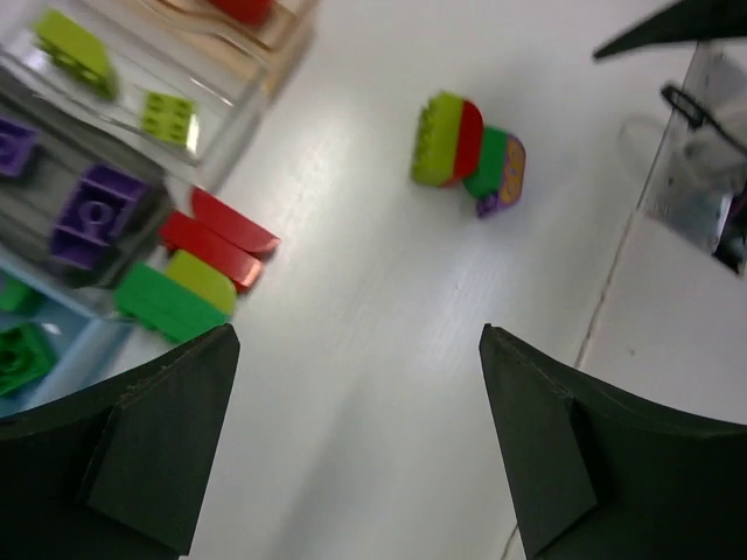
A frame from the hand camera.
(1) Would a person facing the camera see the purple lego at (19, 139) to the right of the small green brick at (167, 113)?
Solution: Yes
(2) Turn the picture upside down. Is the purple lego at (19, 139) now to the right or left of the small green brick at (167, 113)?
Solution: Right
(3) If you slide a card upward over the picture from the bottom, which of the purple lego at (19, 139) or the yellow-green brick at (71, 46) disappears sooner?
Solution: The purple lego
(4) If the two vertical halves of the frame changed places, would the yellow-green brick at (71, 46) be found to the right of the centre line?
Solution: Yes
